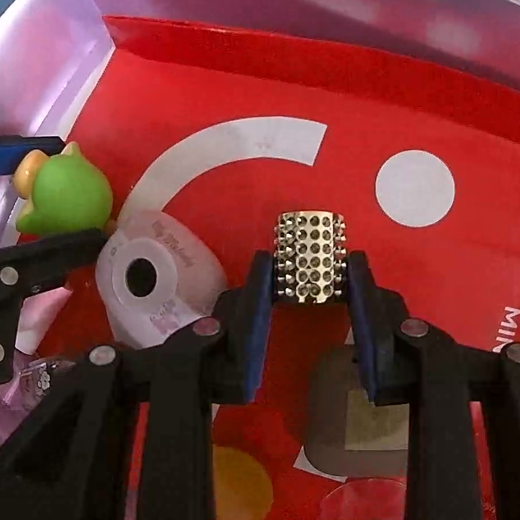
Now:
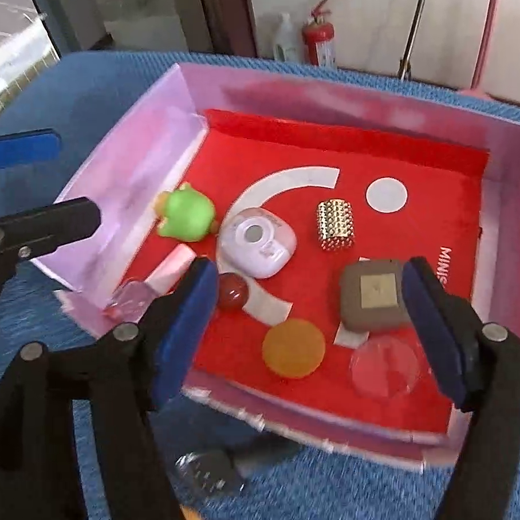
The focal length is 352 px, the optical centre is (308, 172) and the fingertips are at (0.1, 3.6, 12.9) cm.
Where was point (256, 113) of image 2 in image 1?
[193, 18]
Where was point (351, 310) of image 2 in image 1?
[325, 441]
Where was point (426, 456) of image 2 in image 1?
out of view
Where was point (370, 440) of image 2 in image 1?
out of view
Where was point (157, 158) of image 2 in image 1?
[35, 98]
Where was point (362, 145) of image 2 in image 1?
[371, 80]
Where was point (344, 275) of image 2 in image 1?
[320, 367]
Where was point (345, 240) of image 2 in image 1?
[325, 291]
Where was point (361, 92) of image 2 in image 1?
out of view
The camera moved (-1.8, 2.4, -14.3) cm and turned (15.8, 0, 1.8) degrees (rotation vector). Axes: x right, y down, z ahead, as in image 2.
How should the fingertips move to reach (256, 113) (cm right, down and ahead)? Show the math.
Match in image 1: (193, 18)
Lens distortion: too large to triangulate
Estimated depth ≈ 31.6 cm
Right of the camera = (x − centre x) × depth ÷ focal length = (256 − 308) × 31.6 ÷ 352 = -4.7 cm
Down from the camera = (y − centre y) × depth ÷ focal length = (113 − 172) × 31.6 ÷ 352 = -5.3 cm
From the fingertips = (right, down, depth) − fingertips = (-4.7, -5.3, 31.6) − (0.1, 3.6, 12.9) = (-4.8, -8.9, 18.7) cm
Is that point where the fingertips would close? no
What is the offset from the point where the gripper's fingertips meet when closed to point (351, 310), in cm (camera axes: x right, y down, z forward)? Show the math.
Match in image 1: (325, 441)
Lens distortion: too large to triangulate
Estimated depth ≈ 20.4 cm
Right of the camera ≈ 2.7 cm
Down from the camera ≈ 8.5 cm
From the fingertips = (right, down, depth) − fingertips = (2.7, 8.5, 20.4) − (0.1, 3.6, 12.9) = (2.6, 4.9, 7.5) cm
Is that point where the fingertips would close? no
